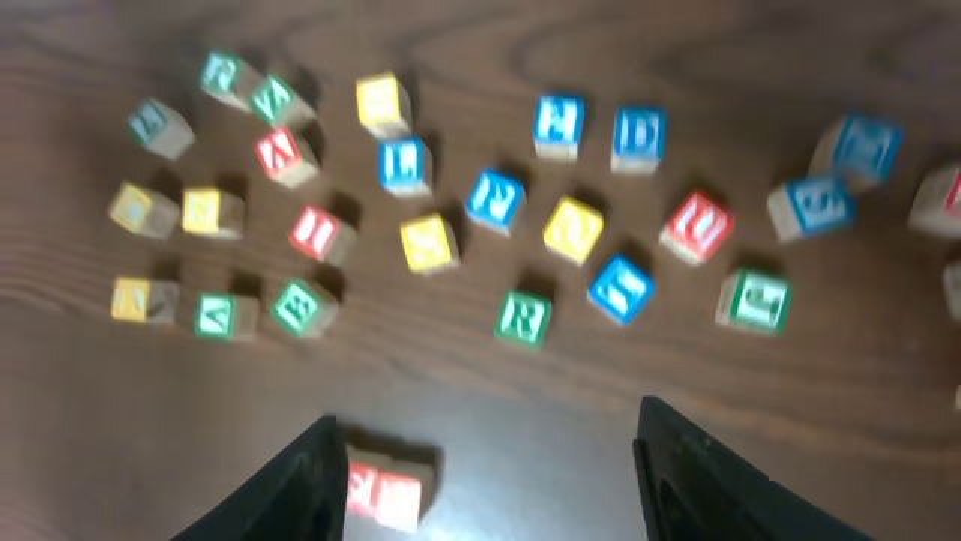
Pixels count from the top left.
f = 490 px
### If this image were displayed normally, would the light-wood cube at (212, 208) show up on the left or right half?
Left

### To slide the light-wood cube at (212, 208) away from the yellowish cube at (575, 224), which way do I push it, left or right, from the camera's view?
Left

